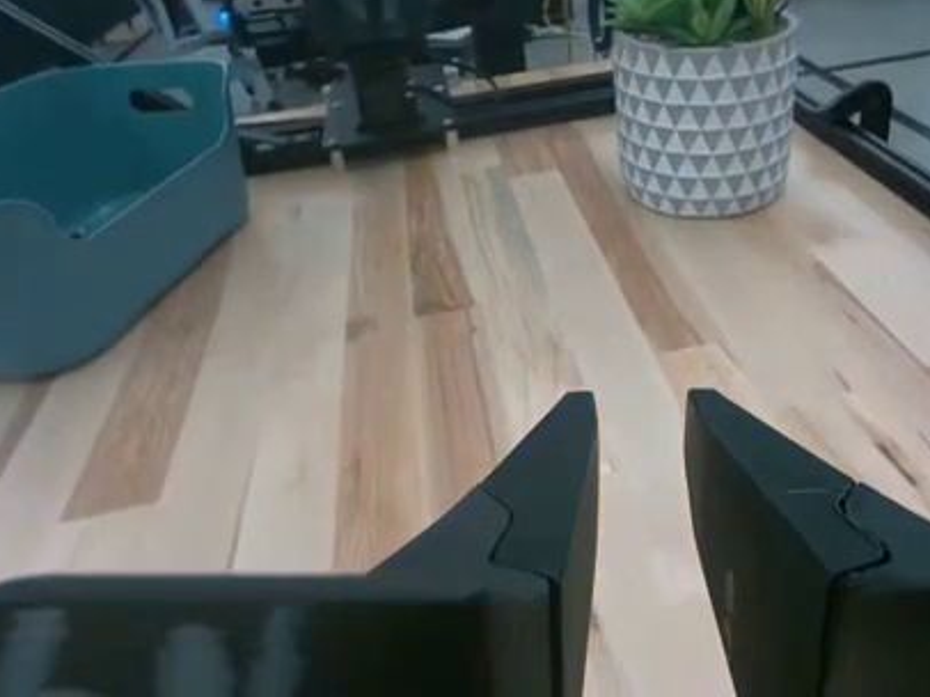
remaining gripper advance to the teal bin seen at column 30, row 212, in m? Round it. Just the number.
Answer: 0.29
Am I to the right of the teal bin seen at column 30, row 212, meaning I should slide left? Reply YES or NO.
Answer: YES
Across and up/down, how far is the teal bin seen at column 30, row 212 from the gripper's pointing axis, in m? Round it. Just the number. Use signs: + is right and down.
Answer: (-0.30, 0.05)
